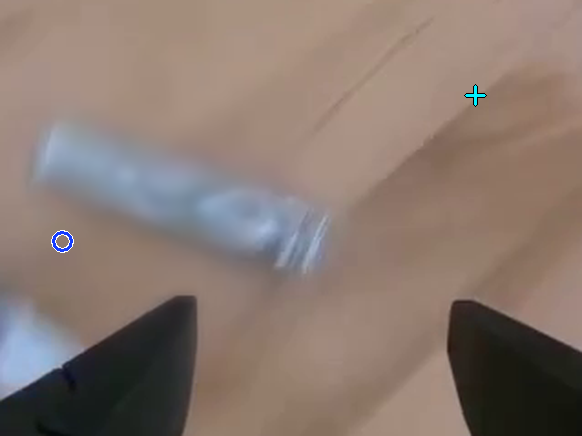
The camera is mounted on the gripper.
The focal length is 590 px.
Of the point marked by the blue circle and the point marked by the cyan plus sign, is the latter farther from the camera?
yes

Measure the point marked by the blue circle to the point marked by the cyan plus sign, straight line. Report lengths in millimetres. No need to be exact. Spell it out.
one hundred forty millimetres

